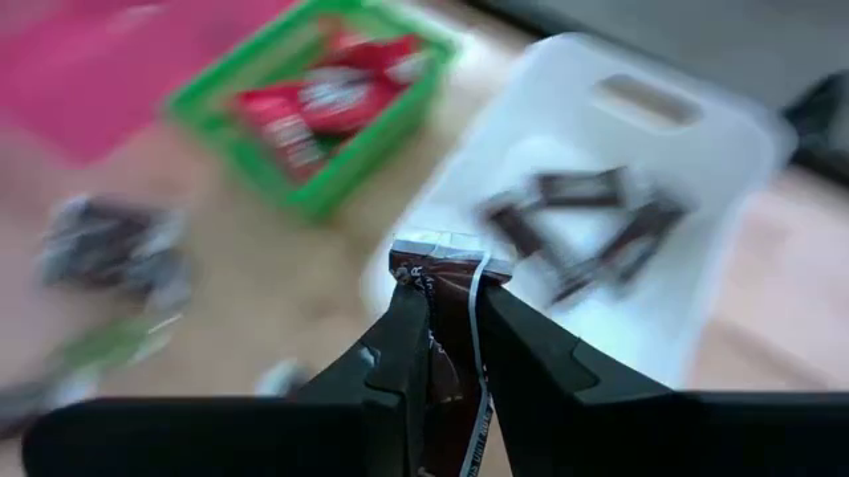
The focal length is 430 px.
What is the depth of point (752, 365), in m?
0.239
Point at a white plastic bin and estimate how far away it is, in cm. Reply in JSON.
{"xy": [564, 123], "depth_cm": 29.0}
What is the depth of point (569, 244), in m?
0.270
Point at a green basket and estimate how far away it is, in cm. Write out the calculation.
Location: (272, 58)
Edge pixels: (260, 29), (387, 156)
Size in the image = √((387 − 260)² + (156 − 29)²) = 180 px
Actual size ≈ 11.5 cm
Depth = focal length × actual size / size in the image = 430 × 11.5 / 180 = 27.5 cm
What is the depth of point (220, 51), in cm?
33.2
